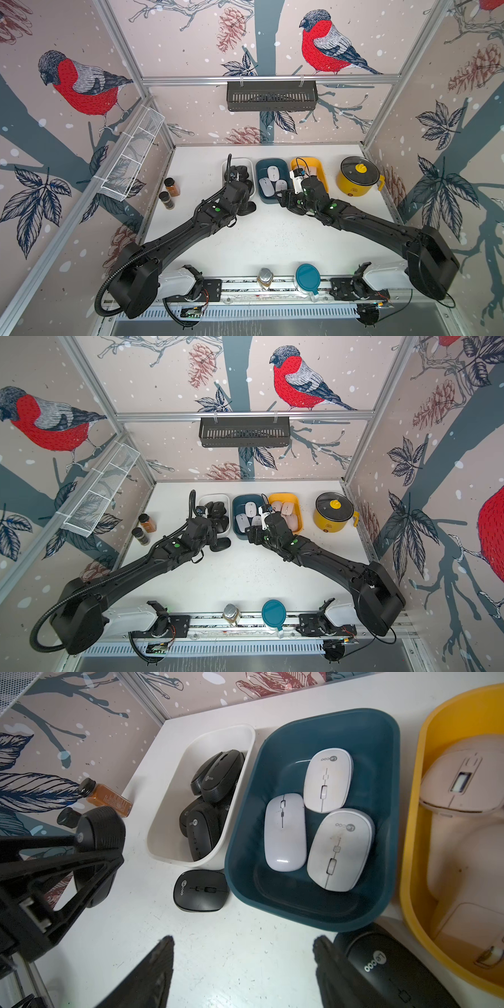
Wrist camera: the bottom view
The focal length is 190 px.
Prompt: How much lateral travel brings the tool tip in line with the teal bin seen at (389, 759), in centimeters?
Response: 15.2 centimeters to the right

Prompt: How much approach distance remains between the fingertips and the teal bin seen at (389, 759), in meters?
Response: 0.151 meters

